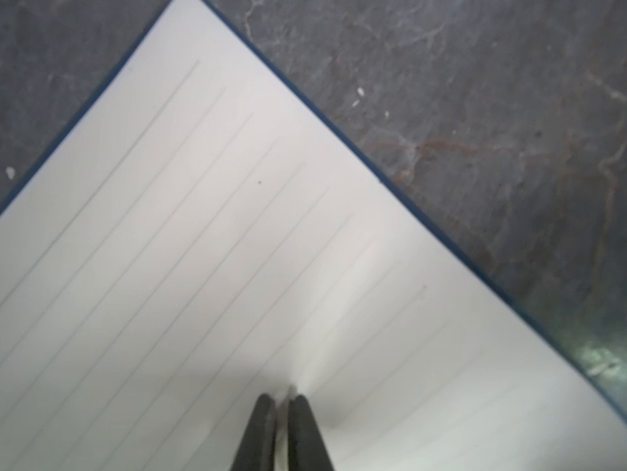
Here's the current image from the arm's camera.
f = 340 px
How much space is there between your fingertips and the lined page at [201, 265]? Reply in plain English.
The separation between the fingertips and the lined page at [201, 265] measures 0.044 m.

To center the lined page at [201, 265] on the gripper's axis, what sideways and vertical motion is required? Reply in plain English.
The sideways and vertical offset from the gripper's axis to the lined page at [201, 265] is 0.023 m left and 0.033 m up.

